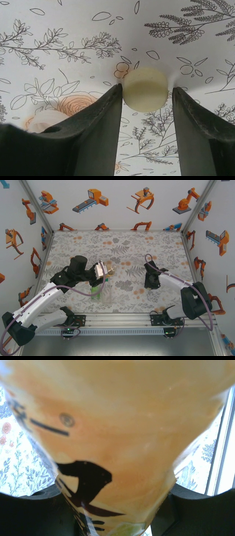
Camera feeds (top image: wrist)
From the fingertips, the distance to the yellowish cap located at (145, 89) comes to 0.5 inches.
